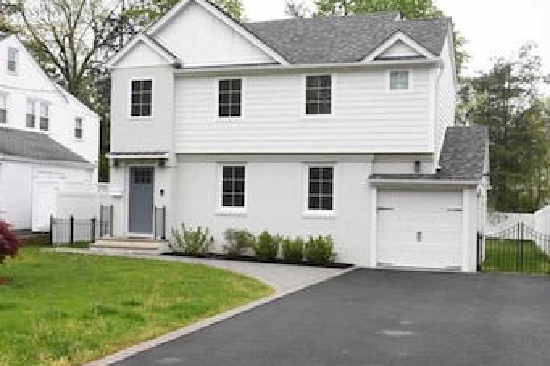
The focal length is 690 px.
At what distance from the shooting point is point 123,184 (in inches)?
879

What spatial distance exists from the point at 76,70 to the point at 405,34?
28695mm

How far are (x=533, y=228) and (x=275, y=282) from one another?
66.8 feet

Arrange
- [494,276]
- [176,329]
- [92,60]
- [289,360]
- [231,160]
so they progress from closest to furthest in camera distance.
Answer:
[289,360], [176,329], [494,276], [231,160], [92,60]

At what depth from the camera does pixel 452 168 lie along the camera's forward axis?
2044 cm

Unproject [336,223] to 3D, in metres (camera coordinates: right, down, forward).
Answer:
(1.79, 1.20, 20.50)

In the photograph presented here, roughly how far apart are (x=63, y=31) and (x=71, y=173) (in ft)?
50.1

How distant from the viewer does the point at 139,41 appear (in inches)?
871

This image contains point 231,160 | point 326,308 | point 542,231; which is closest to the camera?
point 326,308

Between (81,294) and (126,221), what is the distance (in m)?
10.4

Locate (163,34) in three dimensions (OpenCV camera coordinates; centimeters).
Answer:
(-365, -485, 2252)

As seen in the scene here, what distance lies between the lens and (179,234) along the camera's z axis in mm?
21493

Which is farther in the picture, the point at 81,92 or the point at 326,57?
the point at 81,92

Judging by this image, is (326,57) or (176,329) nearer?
(176,329)

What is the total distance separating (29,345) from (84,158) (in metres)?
27.3

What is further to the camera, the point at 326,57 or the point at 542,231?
the point at 542,231

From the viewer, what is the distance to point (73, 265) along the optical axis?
16.9 metres

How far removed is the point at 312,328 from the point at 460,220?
10.6 metres

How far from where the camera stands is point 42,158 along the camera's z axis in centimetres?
2823

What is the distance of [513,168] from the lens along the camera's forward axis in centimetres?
3739

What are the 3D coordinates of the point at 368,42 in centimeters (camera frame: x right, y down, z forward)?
(284, -429, 2144)

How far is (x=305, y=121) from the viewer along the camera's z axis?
20.9 metres

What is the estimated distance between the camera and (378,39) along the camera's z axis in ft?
70.7
